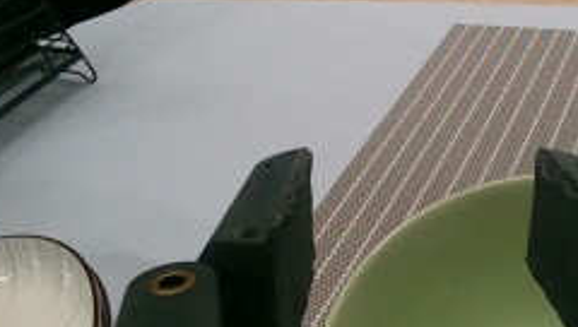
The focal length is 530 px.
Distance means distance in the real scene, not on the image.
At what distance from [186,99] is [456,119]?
0.700 feet

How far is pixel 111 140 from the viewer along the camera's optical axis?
40.8 centimetres

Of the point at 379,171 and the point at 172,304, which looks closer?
the point at 172,304

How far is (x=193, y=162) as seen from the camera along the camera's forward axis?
0.35m

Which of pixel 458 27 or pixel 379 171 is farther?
pixel 458 27

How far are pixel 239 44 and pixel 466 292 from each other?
0.34 m

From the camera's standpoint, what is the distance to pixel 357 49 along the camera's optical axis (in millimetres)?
390

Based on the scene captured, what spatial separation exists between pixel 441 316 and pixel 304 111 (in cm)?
20.8

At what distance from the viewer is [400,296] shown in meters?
0.16

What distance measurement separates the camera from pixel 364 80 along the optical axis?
0.35 metres

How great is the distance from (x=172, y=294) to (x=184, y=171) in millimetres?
283

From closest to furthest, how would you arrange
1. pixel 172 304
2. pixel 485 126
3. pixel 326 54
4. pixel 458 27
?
pixel 172 304
pixel 485 126
pixel 458 27
pixel 326 54

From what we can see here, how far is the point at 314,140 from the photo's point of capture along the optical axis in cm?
32.4

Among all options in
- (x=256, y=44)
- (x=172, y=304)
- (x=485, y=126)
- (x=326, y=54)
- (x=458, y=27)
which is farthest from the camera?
(x=256, y=44)

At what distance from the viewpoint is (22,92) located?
1.475 feet

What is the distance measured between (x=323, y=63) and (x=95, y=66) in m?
0.24

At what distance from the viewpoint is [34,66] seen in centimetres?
50.6

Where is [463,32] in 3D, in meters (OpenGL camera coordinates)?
(0.125, 0.094, -0.358)

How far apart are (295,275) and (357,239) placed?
174 millimetres

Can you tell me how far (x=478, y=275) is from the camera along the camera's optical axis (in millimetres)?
164

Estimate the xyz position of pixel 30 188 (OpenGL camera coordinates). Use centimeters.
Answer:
(-17.5, -1.7, -39.4)

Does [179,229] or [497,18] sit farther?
[497,18]

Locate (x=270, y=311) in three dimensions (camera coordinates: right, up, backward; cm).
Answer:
(-0.2, -2.1, -7.7)
